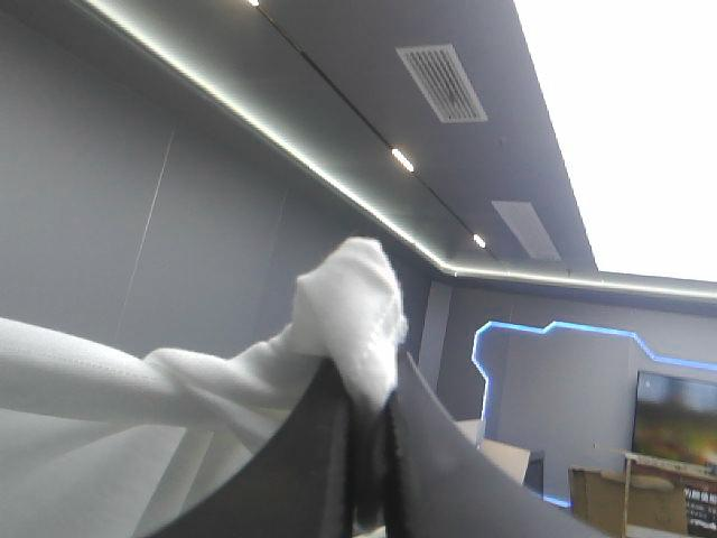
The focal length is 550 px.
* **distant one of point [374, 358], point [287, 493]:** Point [374, 358]
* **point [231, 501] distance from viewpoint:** 6.6 centimetres
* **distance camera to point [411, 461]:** 7.7 centimetres
